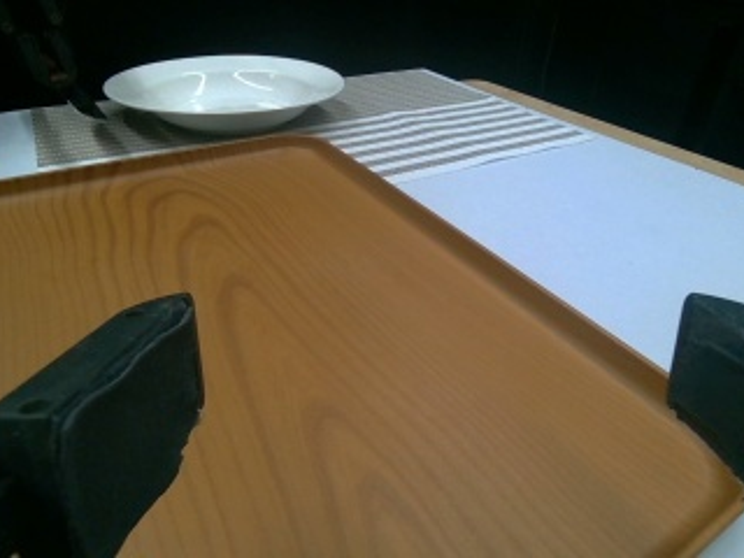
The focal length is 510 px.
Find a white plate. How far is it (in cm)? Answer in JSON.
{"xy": [212, 94], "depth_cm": 51.1}
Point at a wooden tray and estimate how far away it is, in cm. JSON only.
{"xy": [435, 424], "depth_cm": 19.1}
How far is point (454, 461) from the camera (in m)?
0.177
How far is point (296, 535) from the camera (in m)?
0.153
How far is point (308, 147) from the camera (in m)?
0.412
